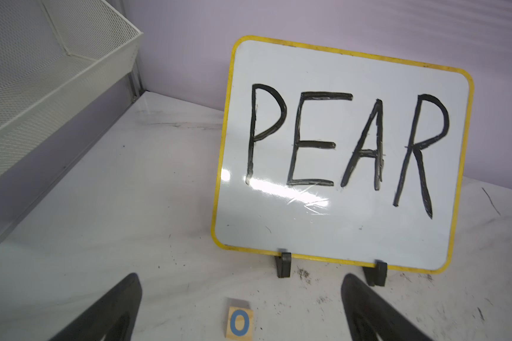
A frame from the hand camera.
The alignment correction needed for the block at x=239, y=330 in the gripper's frame is zero centimetres to the left and seventeen centimetres down.
The remaining forward travel before the fingers are even with the block at x=239, y=330 is seven centimetres.
To be level with the whiteboard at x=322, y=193, the gripper must still advance eighteen centimetres.
To reach the whiteboard, the hand has to go right.
